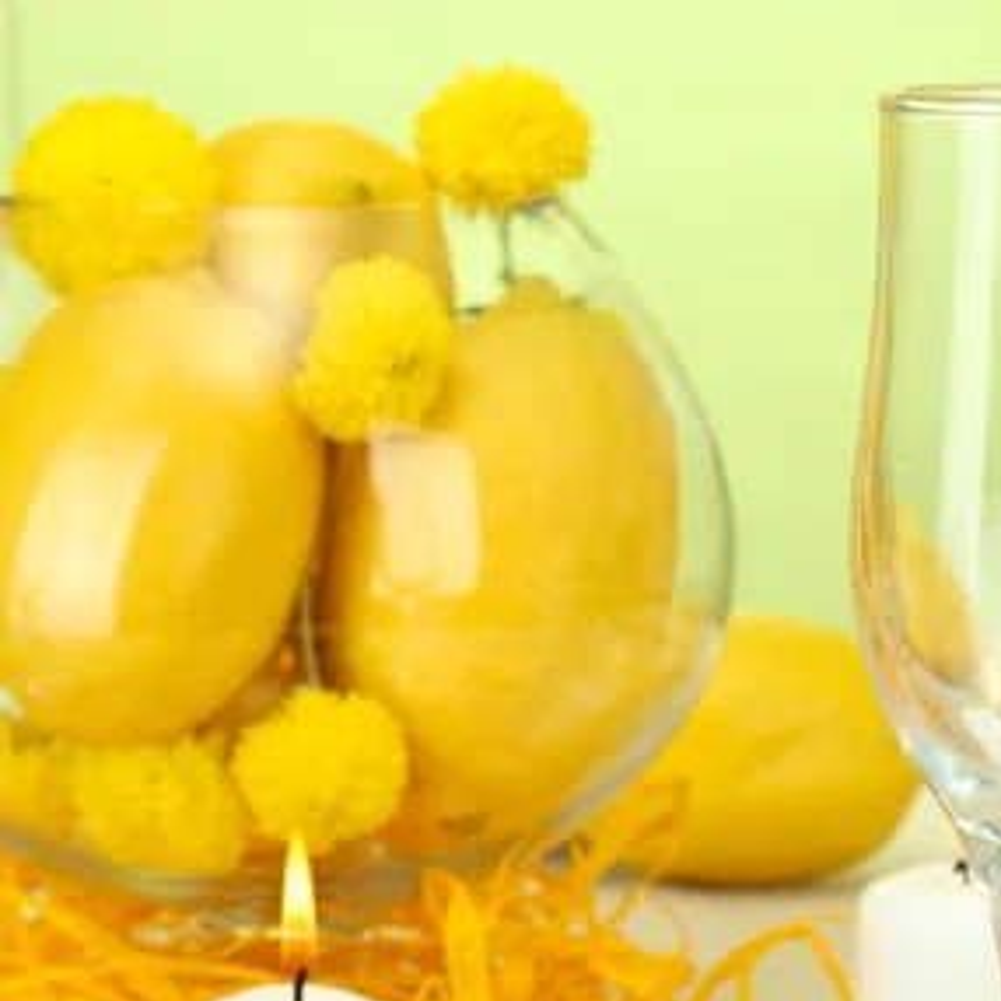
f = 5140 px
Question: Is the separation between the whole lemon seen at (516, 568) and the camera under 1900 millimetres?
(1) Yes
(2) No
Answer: 1

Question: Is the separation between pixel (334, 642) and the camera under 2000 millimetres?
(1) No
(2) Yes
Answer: 2

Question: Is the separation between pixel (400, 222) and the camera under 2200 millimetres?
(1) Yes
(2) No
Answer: 1

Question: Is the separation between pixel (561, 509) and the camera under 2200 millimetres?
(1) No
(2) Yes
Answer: 2

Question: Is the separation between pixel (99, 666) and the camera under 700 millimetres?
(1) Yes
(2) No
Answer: 2

